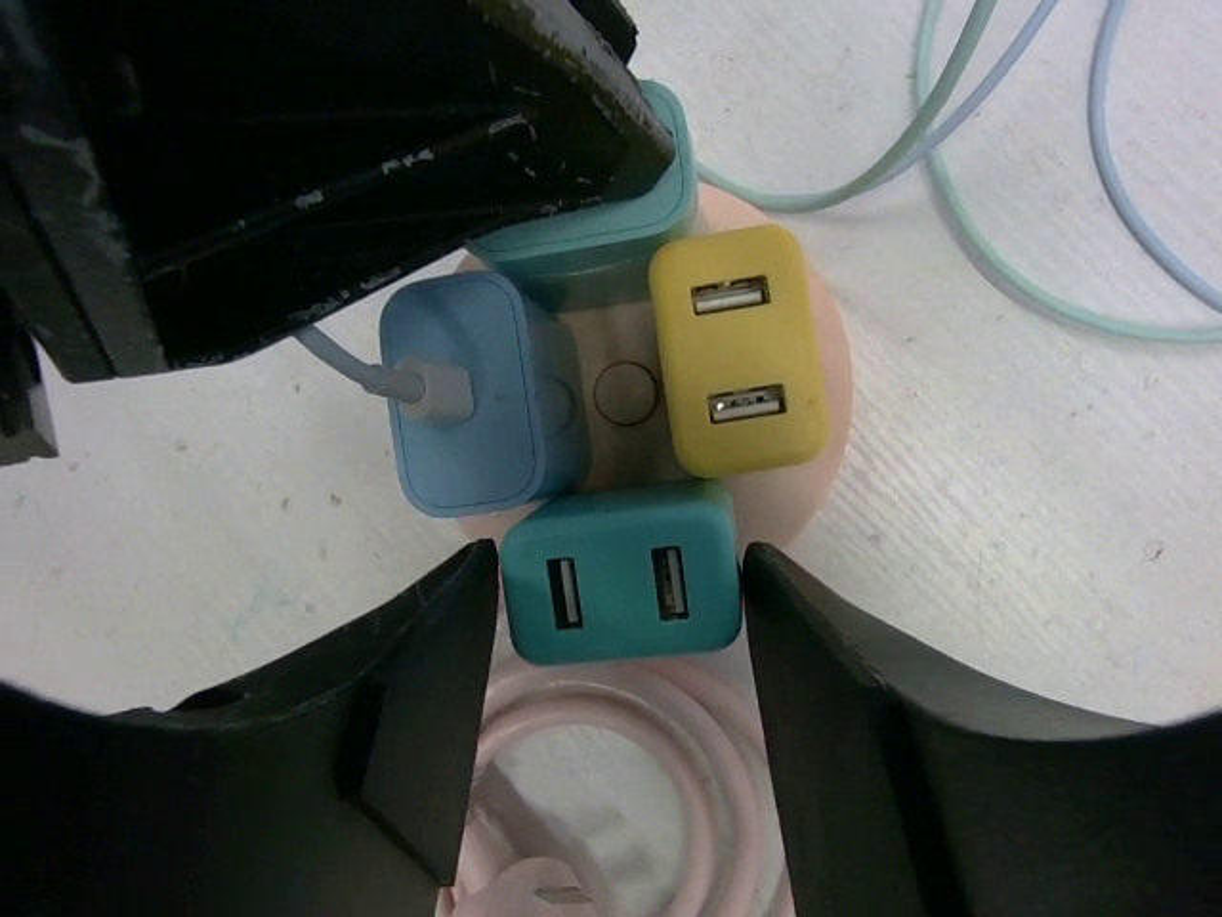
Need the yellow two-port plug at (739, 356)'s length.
3.9 cm, roughly.
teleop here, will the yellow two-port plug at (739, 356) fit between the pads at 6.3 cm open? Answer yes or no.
Yes.
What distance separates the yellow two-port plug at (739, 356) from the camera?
Estimated at 12.3 cm.
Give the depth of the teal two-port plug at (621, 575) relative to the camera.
12.6 cm, roughly.
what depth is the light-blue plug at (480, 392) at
13.1 cm or so.
